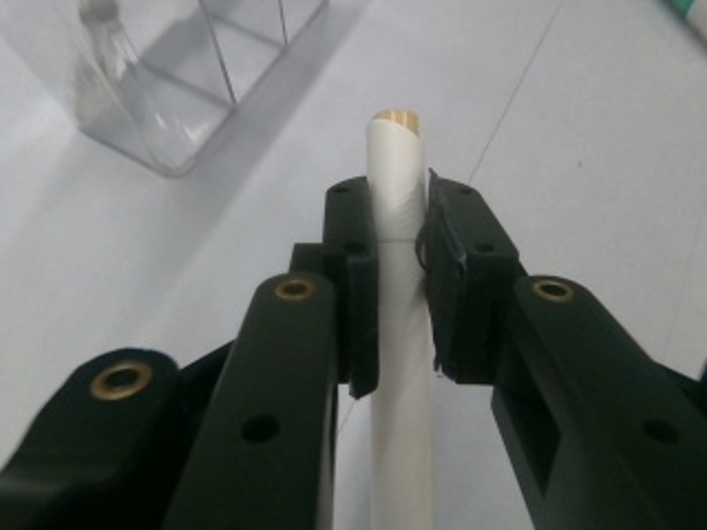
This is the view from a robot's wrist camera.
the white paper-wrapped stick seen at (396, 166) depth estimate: 9.4cm
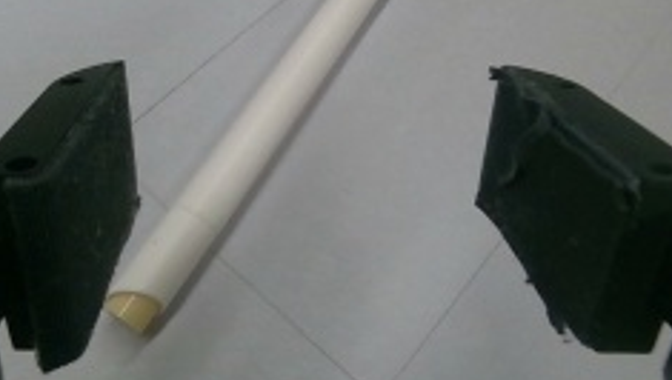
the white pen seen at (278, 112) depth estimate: 16.2cm
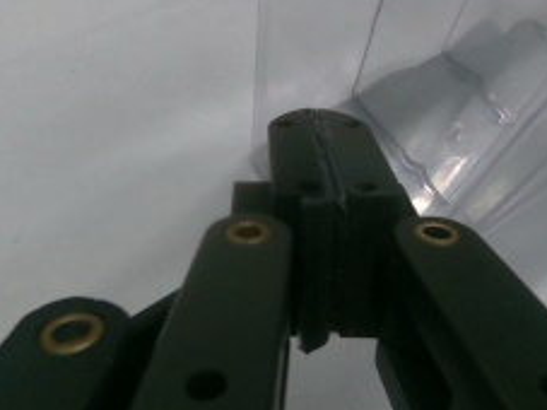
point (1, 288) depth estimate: 13.3cm
